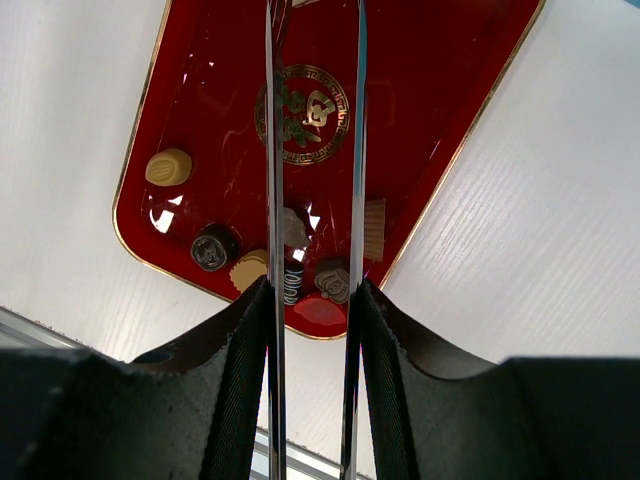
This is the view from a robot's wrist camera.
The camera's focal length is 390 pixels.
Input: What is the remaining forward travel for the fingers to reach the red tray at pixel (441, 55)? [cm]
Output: 12.6
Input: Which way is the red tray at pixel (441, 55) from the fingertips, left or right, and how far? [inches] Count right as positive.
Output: +2.6
